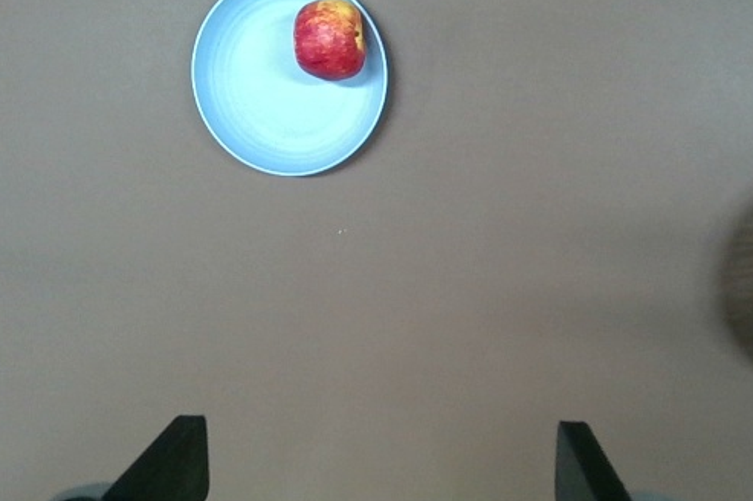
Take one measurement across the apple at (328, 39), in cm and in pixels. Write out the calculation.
Real size ≈ 6.2 cm
Edges: (295, 43), (362, 36)
Apparent size = √((362 − 295)² + (43 − 36)²) = 67 px
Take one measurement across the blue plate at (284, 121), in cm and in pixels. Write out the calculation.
Real size ≈ 19.9 cm
Edges: (193, 73), (387, 73)
Apparent size = 387 − 193 = 194 px
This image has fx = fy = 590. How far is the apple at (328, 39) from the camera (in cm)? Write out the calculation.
Distance from the camera = focal length × real size / apparent size = 590 × 6.2 / 67 = 54.6 cm
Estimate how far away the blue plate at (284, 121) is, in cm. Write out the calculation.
Distance from the camera = focal length × real size / apparent size = 590 × 19.9 / 194 = 60.5 cm
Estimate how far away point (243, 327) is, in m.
0.667
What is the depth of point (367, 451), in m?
0.684
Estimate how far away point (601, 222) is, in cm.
62.2
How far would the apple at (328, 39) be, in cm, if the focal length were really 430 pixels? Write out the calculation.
Distance from the camera = focal length × real size / apparent size = 430 × 6.2 / 67 = 39.8 cm
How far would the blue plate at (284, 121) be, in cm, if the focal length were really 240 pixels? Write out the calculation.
Distance from the camera = focal length × real size / apparent size = 240 × 19.9 / 194 = 24.6 cm
